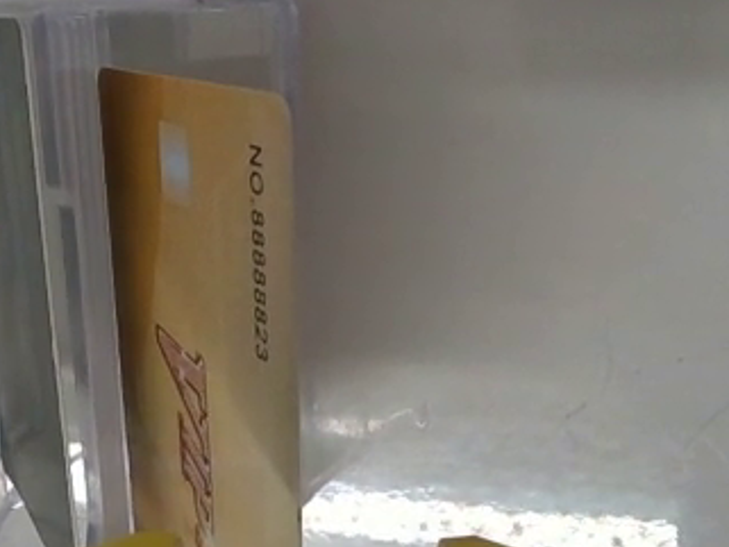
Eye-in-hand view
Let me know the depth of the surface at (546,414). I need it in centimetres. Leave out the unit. 16.3
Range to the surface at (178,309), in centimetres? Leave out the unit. 12.3
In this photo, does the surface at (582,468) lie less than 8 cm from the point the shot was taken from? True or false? false
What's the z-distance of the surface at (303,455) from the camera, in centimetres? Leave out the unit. 17.8
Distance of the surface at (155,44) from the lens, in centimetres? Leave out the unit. 15.5
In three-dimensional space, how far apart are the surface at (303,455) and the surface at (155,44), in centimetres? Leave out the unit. 8.4
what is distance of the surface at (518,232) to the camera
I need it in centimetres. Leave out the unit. 15.5
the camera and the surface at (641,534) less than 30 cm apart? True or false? true
